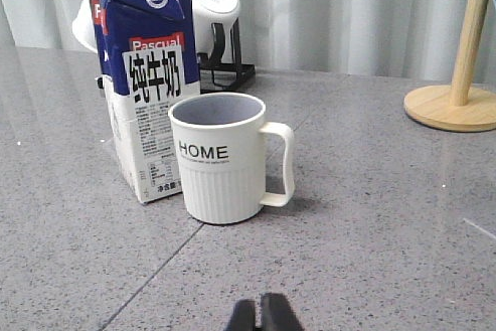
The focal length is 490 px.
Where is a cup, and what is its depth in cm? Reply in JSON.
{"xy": [220, 129], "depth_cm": 39.1}
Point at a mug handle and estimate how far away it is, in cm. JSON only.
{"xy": [277, 129], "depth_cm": 41.0}
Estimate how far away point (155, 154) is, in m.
0.457
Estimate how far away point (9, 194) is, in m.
0.506
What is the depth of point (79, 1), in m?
0.963
